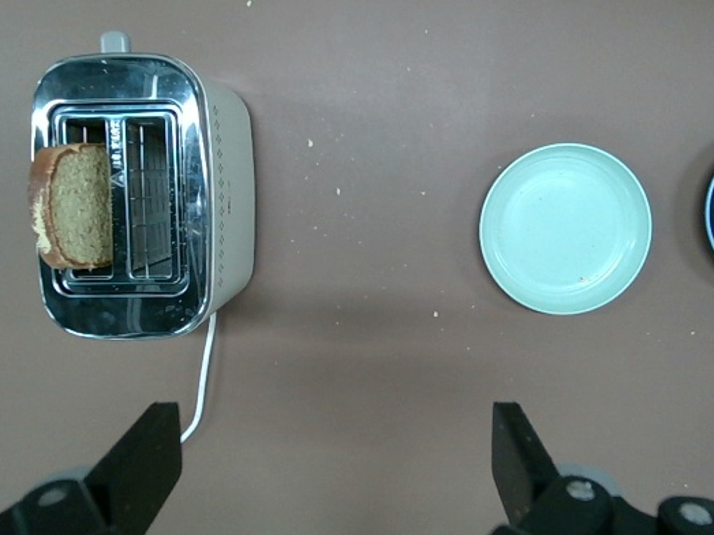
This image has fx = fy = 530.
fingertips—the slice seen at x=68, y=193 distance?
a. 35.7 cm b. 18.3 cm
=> a.
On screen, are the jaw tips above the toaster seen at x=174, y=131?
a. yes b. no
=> b.
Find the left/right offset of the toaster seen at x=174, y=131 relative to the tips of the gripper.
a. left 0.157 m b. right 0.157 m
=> a.
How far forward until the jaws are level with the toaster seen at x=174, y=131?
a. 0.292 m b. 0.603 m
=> a.
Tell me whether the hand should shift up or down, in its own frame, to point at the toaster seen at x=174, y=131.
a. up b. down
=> a.
